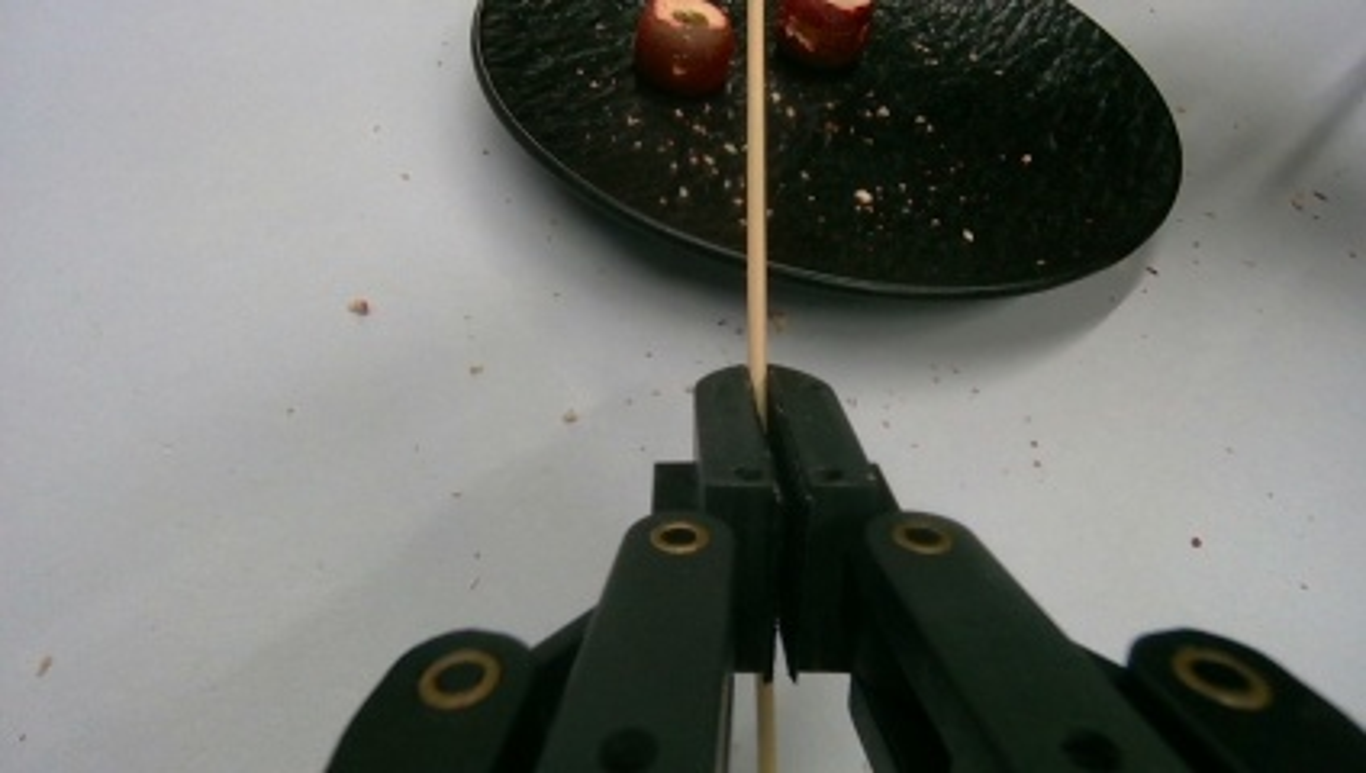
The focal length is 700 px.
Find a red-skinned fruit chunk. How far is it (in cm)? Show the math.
Pixel: (684, 37)
Edges: (636, 48), (732, 48)
Span in pixels = 732 - 636 = 96 px
Real span ≈ 2.8 cm
Distance from the camera = focal length · real span / span in pixels = 700 · 2.8 / 96 = 20.4 cm
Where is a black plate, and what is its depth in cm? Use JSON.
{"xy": [974, 159], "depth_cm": 20.5}
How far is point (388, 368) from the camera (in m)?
0.151
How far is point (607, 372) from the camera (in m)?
0.157
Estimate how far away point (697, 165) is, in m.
0.184
